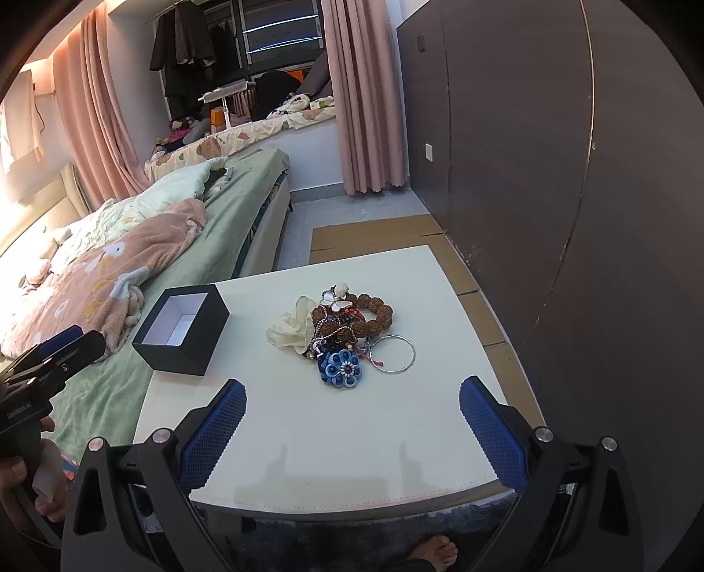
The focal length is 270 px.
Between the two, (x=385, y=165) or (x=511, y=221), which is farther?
(x=385, y=165)

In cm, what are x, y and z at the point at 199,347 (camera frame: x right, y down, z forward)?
(-19.5, 6.0, 30.4)

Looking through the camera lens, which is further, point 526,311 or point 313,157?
point 313,157

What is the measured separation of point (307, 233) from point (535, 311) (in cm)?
121.7

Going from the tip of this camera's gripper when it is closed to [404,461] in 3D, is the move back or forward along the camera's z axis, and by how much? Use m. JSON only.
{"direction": "forward", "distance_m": 0.080}

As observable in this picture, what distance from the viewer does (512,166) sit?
0.604 m

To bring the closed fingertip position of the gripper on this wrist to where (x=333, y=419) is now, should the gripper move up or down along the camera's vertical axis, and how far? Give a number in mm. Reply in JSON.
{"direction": "down", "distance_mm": 81}

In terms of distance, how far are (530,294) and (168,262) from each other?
970 mm

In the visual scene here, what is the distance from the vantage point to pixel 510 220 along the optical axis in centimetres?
69.2

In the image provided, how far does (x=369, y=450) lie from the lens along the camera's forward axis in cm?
22.3

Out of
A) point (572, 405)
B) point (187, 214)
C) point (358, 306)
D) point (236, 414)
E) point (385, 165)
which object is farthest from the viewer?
point (385, 165)

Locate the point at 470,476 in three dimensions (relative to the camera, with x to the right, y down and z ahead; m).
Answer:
(0.104, 0.154, 0.185)

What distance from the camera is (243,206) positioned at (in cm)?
83.2

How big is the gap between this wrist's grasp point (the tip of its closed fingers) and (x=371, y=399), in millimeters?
150

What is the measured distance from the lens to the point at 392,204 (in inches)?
64.18

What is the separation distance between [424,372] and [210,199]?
0.939 m

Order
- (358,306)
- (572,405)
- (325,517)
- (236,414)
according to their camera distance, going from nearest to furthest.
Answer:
(236,414)
(325,517)
(358,306)
(572,405)

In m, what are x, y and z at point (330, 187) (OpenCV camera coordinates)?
(-0.149, -0.802, 1.795)

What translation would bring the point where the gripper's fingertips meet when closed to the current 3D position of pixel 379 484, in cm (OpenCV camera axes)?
(2.4, 12.4, 6.8)

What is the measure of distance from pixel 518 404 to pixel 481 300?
0.431 meters

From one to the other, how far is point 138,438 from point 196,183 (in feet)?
2.936

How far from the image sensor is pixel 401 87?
130.2cm

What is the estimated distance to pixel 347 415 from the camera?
254 millimetres

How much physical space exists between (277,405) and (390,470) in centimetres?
13.8

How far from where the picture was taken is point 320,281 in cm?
41.5

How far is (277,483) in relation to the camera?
205mm
